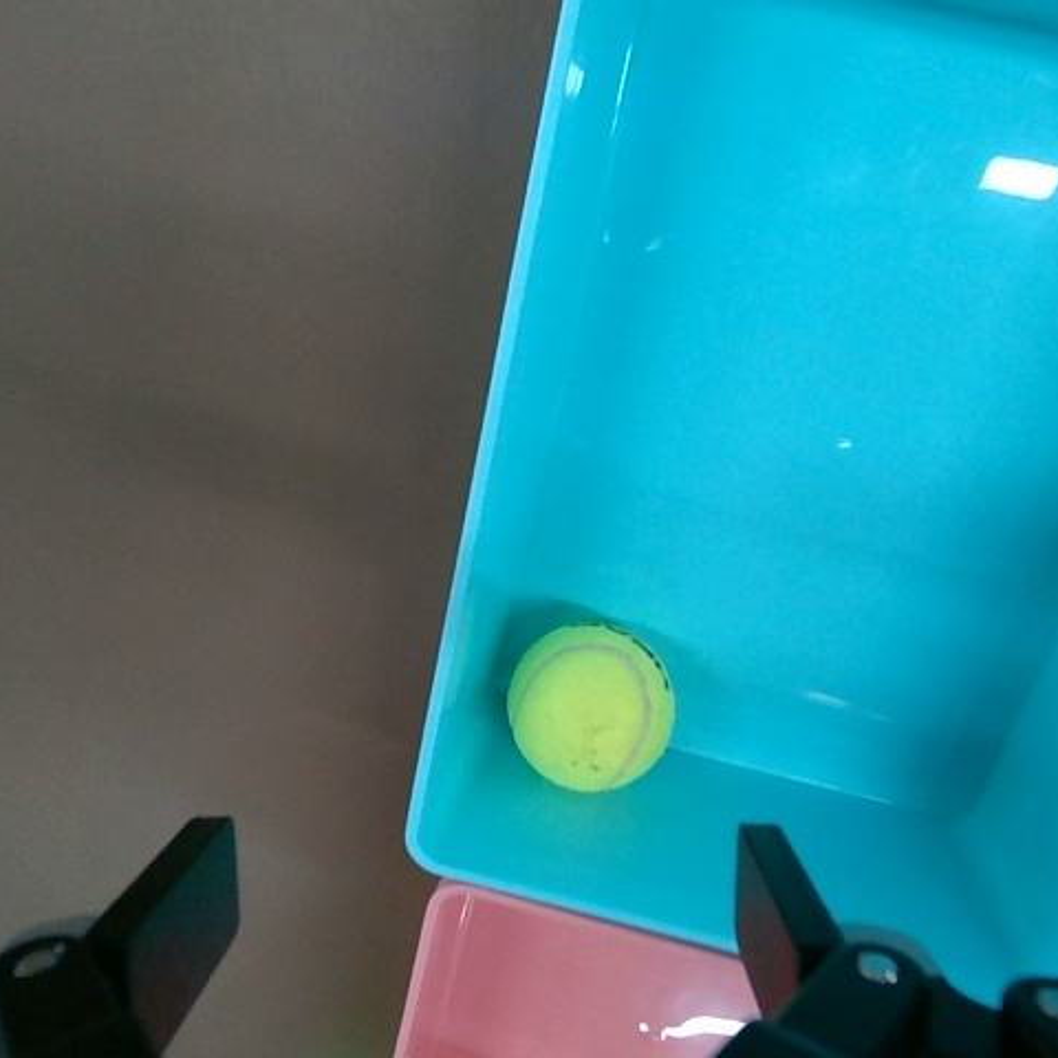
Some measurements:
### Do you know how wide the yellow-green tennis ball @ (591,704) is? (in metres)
0.062 metres

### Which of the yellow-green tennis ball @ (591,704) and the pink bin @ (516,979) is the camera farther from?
the pink bin

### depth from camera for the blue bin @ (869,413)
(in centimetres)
31.0 centimetres

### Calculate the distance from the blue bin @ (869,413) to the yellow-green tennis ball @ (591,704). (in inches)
5.8 inches

